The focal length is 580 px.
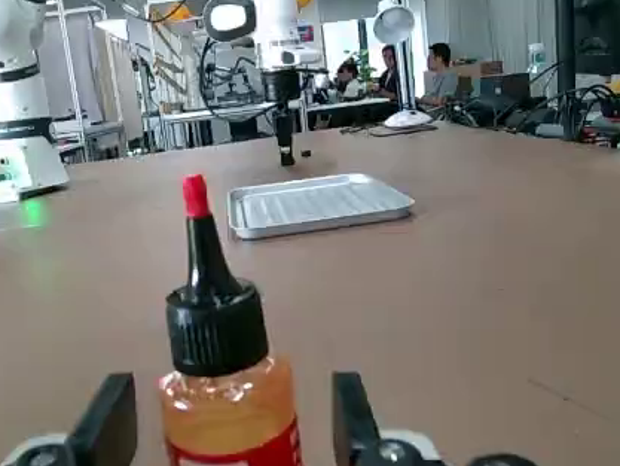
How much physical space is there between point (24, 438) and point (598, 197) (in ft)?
1.83

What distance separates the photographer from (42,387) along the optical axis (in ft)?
1.04

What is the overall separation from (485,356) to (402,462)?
215 mm

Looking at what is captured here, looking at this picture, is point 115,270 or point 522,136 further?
point 522,136

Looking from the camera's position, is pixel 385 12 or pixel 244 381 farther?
pixel 385 12

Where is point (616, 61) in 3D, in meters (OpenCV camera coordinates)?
(0.699, -0.394, 1.338)

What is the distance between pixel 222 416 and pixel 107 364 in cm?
23.7

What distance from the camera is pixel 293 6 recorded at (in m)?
1.05

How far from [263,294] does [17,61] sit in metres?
0.89

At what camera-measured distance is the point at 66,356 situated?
354mm

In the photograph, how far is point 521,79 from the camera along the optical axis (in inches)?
63.66

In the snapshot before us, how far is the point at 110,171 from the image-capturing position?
1374 millimetres

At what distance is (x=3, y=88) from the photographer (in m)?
1.05

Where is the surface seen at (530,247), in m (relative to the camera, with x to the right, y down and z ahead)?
(0.173, 0.011, 0.472)

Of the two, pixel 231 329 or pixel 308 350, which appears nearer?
pixel 231 329

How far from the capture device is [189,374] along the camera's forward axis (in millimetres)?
130

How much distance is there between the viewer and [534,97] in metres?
1.61

